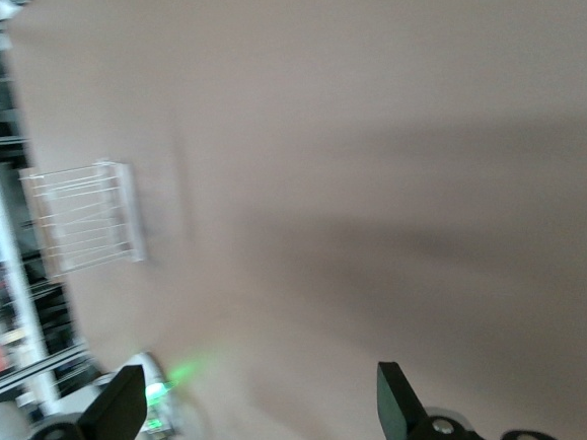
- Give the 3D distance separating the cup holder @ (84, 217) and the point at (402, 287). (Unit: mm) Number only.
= 899
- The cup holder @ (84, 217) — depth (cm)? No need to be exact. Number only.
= 103
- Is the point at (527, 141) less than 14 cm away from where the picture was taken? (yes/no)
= No.
